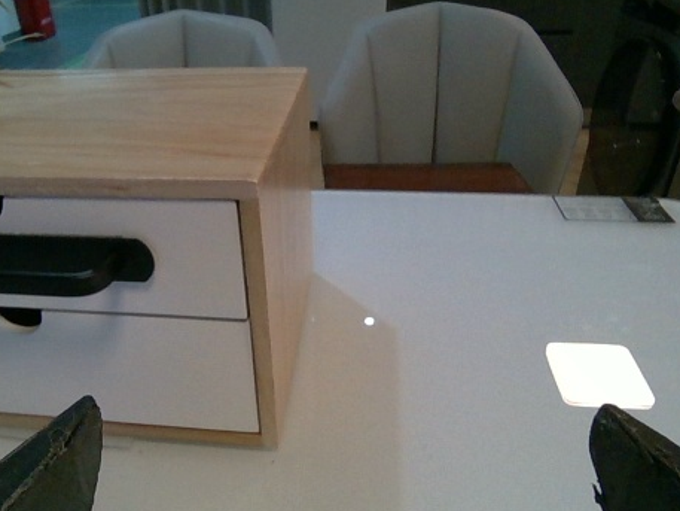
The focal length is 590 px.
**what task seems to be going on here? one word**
Manipulation

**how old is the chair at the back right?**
I can't tell the chair's age from a photo.

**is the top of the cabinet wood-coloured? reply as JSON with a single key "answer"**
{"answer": "yes"}

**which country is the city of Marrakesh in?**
Morocco

**What depth does the camera see the drawer at x=194, y=245 at? Roughly is fine.**
34 cm

**Quick one: the spot at x=45, y=234 or the spot at x=268, y=478, which is farther out from the camera?**
the spot at x=268, y=478

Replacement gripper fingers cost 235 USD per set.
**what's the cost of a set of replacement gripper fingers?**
235 USD per set

